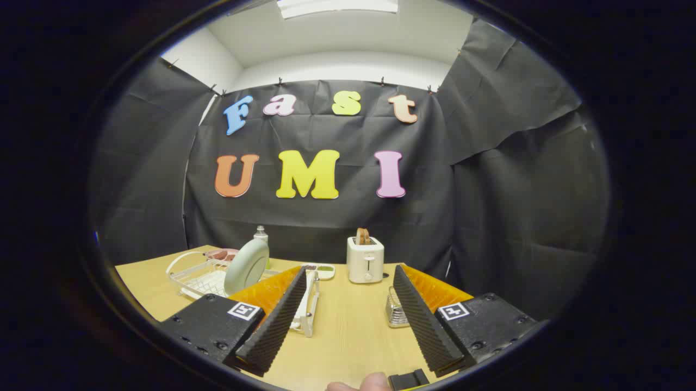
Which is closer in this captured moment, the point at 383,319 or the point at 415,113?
the point at 383,319

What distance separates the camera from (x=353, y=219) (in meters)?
0.928

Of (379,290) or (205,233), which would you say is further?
(205,233)

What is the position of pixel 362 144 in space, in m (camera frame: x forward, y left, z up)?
(0.994, -0.058, 0.378)

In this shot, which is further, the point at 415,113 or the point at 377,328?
the point at 415,113

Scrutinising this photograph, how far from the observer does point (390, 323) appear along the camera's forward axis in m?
0.298

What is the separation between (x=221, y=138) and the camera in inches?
34.45

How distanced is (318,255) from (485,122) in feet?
3.968

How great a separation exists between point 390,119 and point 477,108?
0.584 metres

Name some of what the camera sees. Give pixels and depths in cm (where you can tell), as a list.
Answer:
- white wire dish rack (190,277)
- pink bowl (222,253): 62.4 cm
- bottle (261,234): 65.0 cm
- small white dish (324,270): 66.0 cm
- small metal mesh basket (395,313)
- white toaster (365,259): 56.8 cm

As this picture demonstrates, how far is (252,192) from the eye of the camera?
87.5 centimetres

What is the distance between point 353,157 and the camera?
978mm

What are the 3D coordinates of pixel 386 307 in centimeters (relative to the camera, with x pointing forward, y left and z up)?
(37.2, -8.8, -32.5)

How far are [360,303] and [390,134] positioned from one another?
1033 mm

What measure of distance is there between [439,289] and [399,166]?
0.963 m

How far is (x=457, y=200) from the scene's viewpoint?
0.906 meters

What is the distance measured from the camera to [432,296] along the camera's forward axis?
86mm

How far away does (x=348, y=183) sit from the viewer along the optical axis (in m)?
0.954
